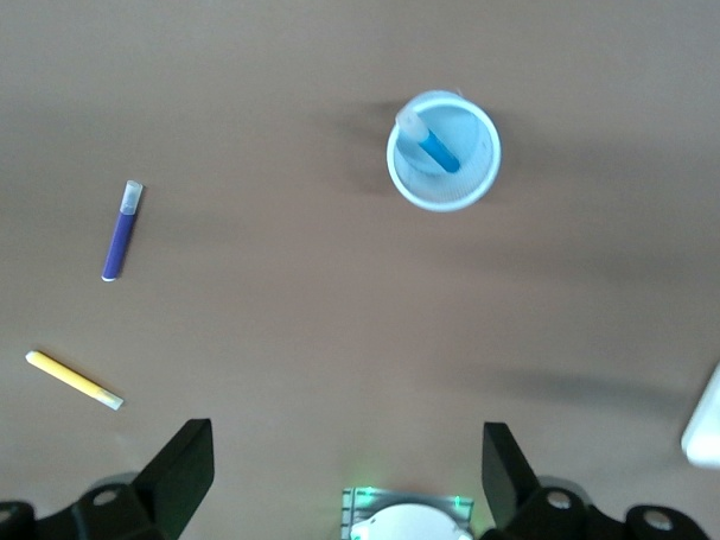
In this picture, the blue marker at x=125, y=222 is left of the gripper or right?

Left.

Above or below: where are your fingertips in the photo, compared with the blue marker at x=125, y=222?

In the photo, the fingertips are below the blue marker at x=125, y=222.

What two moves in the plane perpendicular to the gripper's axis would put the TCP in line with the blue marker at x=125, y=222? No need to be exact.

It's 11 inches left and 3 inches up.

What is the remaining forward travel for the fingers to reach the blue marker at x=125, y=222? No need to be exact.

14 inches along the approach axis.

